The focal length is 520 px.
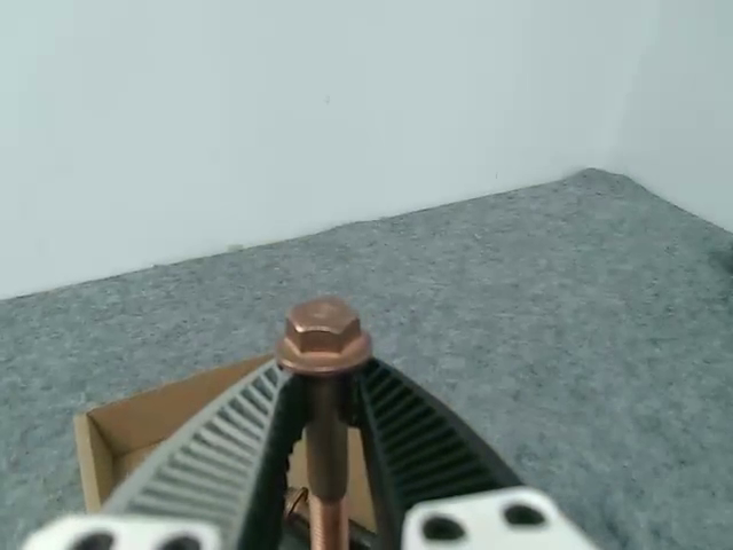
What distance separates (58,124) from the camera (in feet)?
1.08

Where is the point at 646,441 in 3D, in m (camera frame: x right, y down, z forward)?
(0.163, 0.097, 0.304)

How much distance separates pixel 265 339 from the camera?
0.34 meters

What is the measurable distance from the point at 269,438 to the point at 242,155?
353 millimetres

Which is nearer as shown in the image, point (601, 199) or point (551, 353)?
point (551, 353)

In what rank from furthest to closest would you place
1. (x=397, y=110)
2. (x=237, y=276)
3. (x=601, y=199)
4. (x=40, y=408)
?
(x=601, y=199) > (x=397, y=110) > (x=237, y=276) > (x=40, y=408)

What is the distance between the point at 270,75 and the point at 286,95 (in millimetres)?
20

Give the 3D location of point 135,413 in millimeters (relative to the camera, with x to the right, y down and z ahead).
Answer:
(-119, 70, 266)

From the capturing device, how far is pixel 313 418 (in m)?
0.11

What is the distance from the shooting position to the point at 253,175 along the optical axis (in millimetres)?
424

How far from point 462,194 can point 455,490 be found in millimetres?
517

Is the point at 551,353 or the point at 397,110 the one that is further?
the point at 397,110

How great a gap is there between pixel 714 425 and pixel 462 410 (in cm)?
15.6

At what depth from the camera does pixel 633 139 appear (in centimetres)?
60.1

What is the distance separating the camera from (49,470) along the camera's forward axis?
26.0 centimetres

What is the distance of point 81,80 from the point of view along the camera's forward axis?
12.78 inches

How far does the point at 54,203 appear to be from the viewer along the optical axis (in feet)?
1.17
